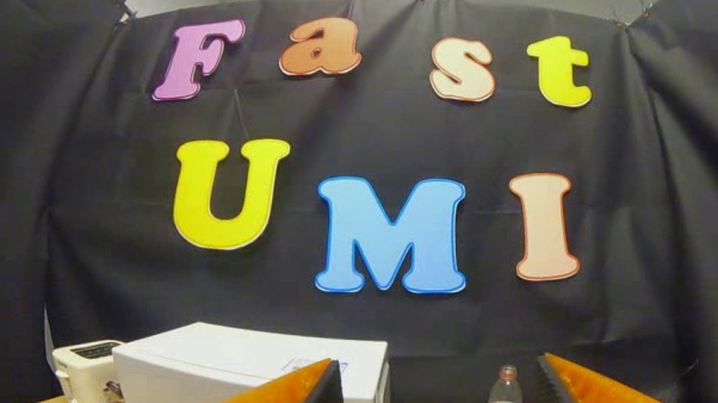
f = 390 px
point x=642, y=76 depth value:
881 millimeters.
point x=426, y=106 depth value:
979 millimeters.
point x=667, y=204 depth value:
764 millimeters.
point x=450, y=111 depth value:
968 millimeters.
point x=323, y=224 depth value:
926 millimeters.
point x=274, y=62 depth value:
1056 millimeters.
